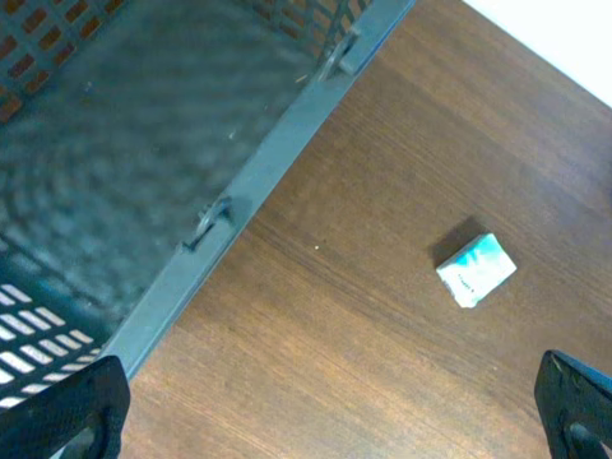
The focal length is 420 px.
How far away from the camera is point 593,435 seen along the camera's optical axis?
70 mm

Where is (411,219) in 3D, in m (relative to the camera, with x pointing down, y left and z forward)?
(-0.011, -0.124, 0.480)

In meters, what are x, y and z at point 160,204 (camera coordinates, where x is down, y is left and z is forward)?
(-0.025, 0.146, 0.427)

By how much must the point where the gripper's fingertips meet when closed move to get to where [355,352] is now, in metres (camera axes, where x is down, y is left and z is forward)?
(0.100, -0.048, 0.353)

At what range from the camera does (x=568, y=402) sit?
0.077m

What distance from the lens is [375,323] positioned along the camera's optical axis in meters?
0.456

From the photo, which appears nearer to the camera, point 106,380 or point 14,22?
point 106,380

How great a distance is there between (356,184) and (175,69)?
232 millimetres

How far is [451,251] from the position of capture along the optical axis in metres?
0.479

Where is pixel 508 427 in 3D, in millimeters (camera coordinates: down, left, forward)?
(225, -229, 450)

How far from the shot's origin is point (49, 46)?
40.8 cm

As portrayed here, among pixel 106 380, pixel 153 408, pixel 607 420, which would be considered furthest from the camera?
pixel 153 408

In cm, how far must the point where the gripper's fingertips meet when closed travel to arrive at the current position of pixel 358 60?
15.5

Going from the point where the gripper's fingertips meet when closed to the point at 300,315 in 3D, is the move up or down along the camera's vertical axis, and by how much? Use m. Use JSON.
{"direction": "down", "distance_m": 0.059}

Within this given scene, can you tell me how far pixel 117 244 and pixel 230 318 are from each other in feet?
0.436

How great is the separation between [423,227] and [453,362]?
15.8cm

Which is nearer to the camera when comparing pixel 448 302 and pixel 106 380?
pixel 106 380

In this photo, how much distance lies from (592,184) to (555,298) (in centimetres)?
16.4

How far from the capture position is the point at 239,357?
43.6 centimetres

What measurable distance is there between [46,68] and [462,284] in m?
0.478

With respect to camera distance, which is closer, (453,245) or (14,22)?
(14,22)

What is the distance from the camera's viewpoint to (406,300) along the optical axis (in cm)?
46.4

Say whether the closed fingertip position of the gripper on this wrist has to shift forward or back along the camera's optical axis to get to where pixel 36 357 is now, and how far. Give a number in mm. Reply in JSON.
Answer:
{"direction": "forward", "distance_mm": 222}

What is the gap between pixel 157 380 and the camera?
42.5cm

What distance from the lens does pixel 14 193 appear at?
417mm

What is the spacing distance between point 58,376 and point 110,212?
0.561 ft

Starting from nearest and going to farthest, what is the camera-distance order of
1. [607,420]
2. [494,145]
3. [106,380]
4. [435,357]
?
1. [607,420]
2. [106,380]
3. [435,357]
4. [494,145]
